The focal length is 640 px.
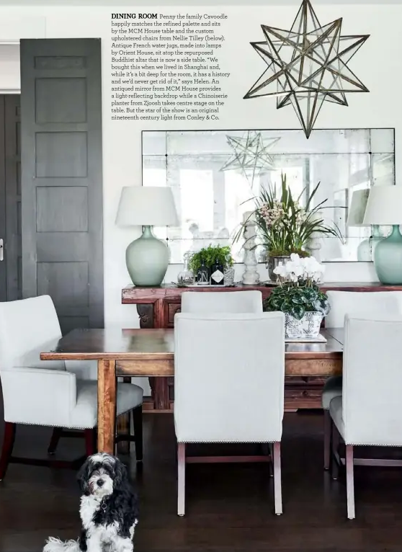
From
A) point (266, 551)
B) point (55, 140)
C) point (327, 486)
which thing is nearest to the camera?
point (266, 551)

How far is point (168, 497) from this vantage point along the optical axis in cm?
291

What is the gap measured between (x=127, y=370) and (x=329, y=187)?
8.51 feet

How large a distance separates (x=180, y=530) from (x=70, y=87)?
3.36 m

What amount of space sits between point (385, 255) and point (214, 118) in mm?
1604

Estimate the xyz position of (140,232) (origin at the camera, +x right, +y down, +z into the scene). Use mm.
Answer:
(-460, -329, 4834)

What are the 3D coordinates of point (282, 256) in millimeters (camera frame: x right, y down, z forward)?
(549, -129, 4351)

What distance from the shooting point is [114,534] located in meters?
2.15

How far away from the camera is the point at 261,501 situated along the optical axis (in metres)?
2.86

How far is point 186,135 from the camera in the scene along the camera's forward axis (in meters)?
4.79

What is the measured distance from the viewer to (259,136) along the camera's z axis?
479 centimetres

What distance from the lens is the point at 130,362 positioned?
111 inches

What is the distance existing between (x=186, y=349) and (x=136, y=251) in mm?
1921

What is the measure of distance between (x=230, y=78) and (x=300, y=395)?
2375 millimetres

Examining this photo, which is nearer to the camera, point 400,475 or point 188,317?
point 188,317

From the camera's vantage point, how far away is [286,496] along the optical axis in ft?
9.57

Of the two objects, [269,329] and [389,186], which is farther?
[389,186]

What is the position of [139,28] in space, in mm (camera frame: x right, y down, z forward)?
(-456, -1832, 4752)

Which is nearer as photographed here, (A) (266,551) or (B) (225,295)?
(A) (266,551)

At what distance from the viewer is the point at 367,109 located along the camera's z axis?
4.79 meters

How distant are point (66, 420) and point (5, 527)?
53cm

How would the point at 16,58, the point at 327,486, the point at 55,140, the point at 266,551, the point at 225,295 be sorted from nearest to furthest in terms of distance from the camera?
1. the point at 266,551
2. the point at 327,486
3. the point at 225,295
4. the point at 55,140
5. the point at 16,58

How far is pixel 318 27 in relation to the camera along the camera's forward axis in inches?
110
